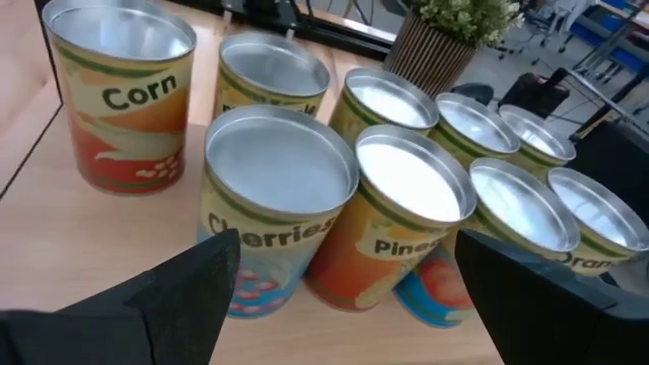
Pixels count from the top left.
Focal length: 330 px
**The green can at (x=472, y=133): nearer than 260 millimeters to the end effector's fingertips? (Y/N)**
Y.

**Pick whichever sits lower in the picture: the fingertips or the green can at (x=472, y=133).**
In the picture, the fingertips appear lower than the green can at (x=472, y=133).

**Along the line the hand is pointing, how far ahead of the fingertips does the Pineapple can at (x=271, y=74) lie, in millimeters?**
About 105 millimeters, forward only.

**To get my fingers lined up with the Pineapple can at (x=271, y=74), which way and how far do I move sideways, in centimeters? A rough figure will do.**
From here, 4 centimeters left.

